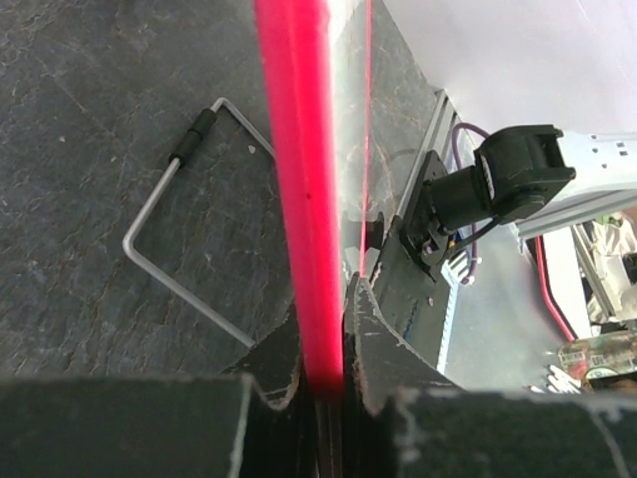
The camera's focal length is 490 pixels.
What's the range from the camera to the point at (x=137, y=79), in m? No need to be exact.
approx. 0.28 m

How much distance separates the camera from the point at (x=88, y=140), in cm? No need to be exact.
approx. 25 cm

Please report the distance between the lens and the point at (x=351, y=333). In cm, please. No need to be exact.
approx. 10 cm

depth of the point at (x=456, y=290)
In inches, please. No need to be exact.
approx. 22 in

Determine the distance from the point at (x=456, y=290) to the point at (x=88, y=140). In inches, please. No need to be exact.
approx. 17 in

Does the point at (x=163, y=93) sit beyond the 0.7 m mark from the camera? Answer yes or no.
no

